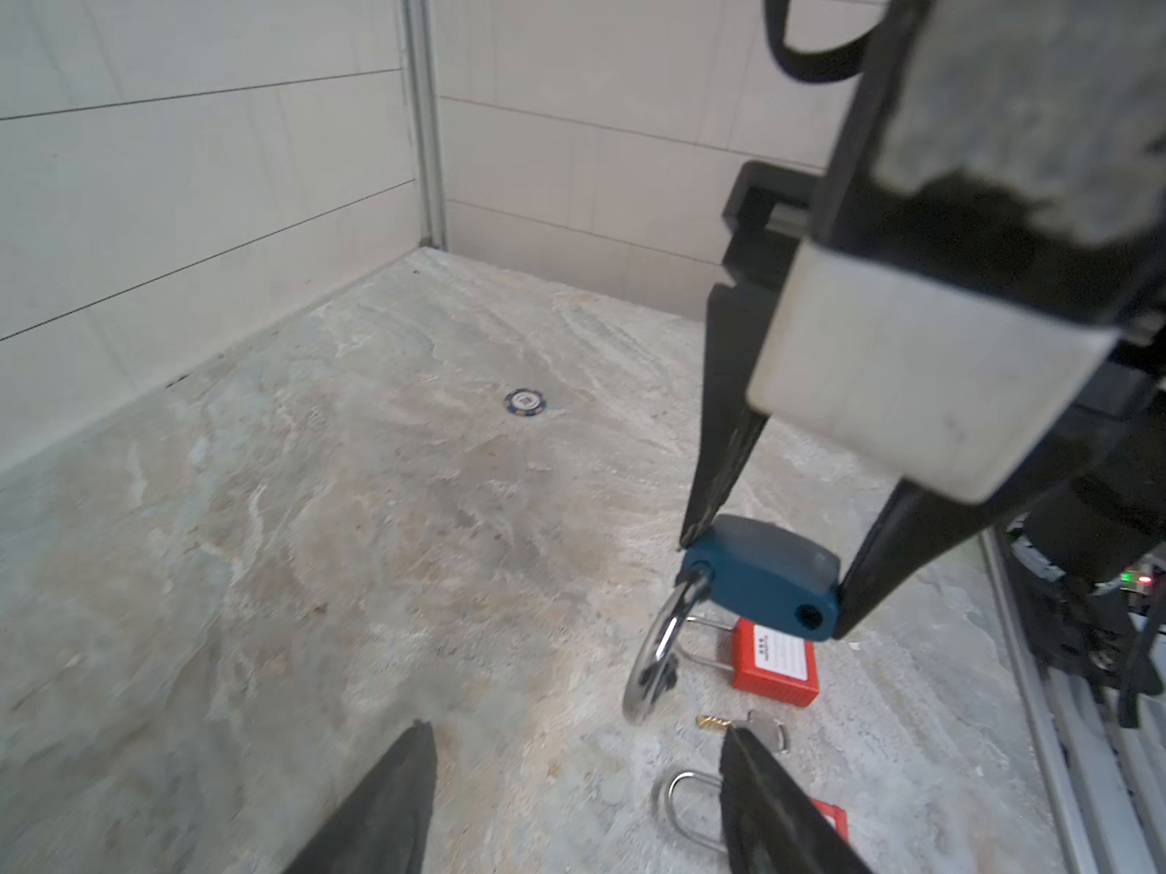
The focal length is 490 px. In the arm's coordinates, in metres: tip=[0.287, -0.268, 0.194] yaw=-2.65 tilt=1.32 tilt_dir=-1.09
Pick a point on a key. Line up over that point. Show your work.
Key: pixel (767, 719)
Going straight down, the gripper lands: below the picture
Error right in the picture ≈ 0.128 m
Error up in the picture ≈ 0.090 m
Picture right, in the arm's axes = (cos(yaw), sin(yaw)) = (cos(-2.65), sin(-2.65)) = (-0.882, -0.472)
Picture up, in the arm's axes = (-sin(yaw), cos(yaw)) = (0.472, -0.882)
Move = error right · picture right + error up · picture up = 0.128 · (-0.882, -0.472) + 0.090 · (0.472, -0.882) = (-0.070, -0.140) m
New position = tip + move = (0.287, -0.268) + (-0.070, -0.140) = (0.217, -0.408) m
Distance to move = √((-0.070)² + (-0.140)²) = 0.157 m
Already lined up (within 0.02 m)? 0.157 ≥ 0.02, so no
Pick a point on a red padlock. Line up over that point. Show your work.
Red padlock: pixel (771, 667)
Going straight down, the gripper lands: below the picture
Error right in the picture ≈ 0.129 m
Error up in the picture ≈ 0.110 m
Picture right, in the arm's axes = (cos(yaw), sin(yaw)) = (cos(-2.65), sin(-2.65)) = (-0.882, -0.472)
Picture up, in the arm's axes = (-sin(yaw), cos(yaw)) = (0.472, -0.882)
Move = error right · picture right + error up · picture up = 0.129 · (-0.882, -0.472) + 0.110 · (0.472, -0.882) = (-0.062, -0.158) m
New position = tip + move = (0.287, -0.268) + (-0.062, -0.158) = (0.225, -0.426) m
Distance to move = √((-0.062)² + (-0.158)²) = 0.170 m
Already lined up (within 0.02 m)? 0.170 ≥ 0.02, so no
